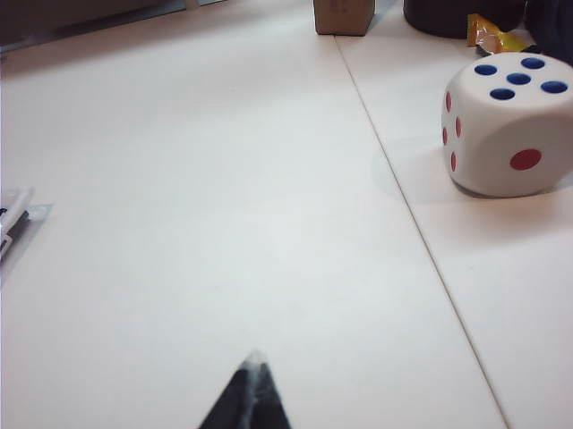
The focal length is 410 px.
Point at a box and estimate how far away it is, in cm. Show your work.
Pixel: (337, 17)
Opposite edges: (315, 17), (372, 17)
Size in the image = 372 − 315 = 57 px
Physical size ≈ 7.5 cm
Depth = focal length × physical size ÷ size in the image = 410 × 7.5 ÷ 57 = 53.9 cm
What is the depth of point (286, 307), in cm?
28.7
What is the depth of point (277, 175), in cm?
38.7
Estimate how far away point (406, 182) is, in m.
0.353
